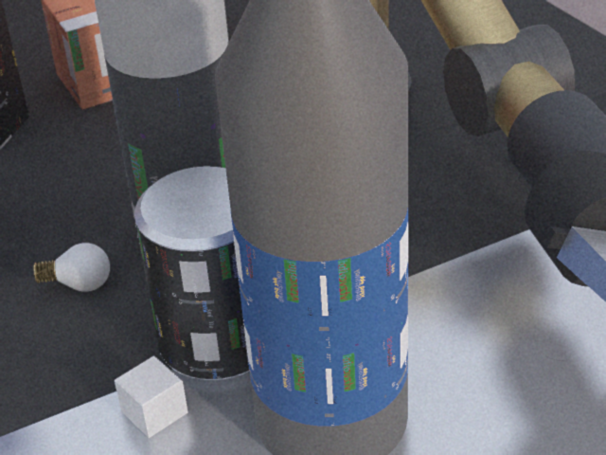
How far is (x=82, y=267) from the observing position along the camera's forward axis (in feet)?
2.522

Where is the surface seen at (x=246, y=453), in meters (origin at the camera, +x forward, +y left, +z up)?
(0.675, 0.032, -0.127)

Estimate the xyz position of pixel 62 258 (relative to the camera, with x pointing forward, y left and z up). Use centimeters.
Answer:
(77.6, 15.5, -2.0)

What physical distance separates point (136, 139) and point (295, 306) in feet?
0.685

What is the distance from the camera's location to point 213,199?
0.677 meters

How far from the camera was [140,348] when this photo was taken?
0.746 m

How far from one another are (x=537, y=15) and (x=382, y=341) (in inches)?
20.15

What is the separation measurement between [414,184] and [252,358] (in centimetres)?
26.5

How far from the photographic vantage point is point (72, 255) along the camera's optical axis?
0.772 m

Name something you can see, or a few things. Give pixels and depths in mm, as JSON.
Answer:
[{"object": "bulb", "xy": [77, 268], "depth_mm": 769}, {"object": "block", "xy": [151, 396], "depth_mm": 675}]

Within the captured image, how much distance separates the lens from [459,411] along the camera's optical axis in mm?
691

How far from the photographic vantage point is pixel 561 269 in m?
0.630

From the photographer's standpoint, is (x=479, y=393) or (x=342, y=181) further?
(x=479, y=393)

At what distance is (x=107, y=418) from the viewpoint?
0.701 m

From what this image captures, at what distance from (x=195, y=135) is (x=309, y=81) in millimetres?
236

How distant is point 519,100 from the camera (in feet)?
2.415

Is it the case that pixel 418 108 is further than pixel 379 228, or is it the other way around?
pixel 418 108

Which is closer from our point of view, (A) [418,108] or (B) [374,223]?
(B) [374,223]
